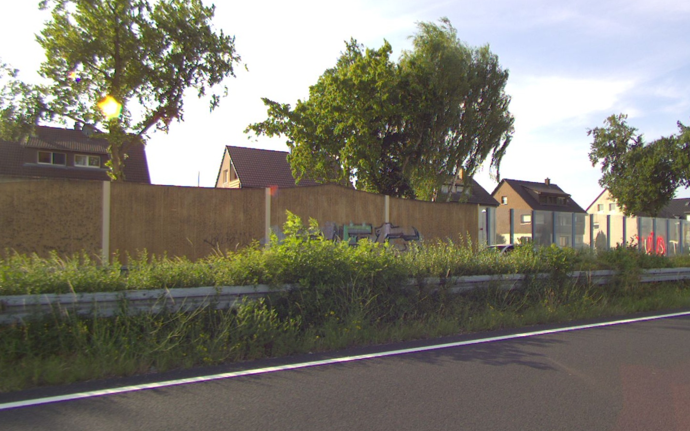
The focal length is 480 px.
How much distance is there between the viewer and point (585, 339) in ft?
22.0

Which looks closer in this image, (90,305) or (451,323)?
(90,305)

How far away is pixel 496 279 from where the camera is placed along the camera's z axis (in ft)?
29.0

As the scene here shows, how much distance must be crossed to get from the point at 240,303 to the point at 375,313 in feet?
7.38

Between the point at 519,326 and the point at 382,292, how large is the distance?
220 centimetres

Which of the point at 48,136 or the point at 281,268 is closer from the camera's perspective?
the point at 281,268

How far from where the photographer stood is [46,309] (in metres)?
5.36

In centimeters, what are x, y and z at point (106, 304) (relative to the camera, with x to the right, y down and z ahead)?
(-285, 103, 568)

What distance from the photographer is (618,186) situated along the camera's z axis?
44.1 meters

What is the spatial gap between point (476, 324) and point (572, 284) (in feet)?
11.4

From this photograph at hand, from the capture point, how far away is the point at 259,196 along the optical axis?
1964cm

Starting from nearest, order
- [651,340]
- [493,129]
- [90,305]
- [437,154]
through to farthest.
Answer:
1. [90,305]
2. [651,340]
3. [437,154]
4. [493,129]

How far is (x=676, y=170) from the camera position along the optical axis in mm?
40007

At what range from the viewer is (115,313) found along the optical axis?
571 centimetres

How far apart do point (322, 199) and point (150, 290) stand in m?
15.3

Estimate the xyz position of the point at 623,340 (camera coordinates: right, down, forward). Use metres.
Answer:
(3.87, 1.67, 6.54)

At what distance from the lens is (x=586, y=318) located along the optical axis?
817 centimetres

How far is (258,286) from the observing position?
6.68 m

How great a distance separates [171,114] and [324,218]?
25.0 ft

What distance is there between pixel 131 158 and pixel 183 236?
23.3 metres

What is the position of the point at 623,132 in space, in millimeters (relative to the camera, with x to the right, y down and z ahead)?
(27774, -7927, 47454)

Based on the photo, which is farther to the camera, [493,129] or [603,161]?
[603,161]

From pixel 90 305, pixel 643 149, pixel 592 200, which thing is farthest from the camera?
pixel 592 200
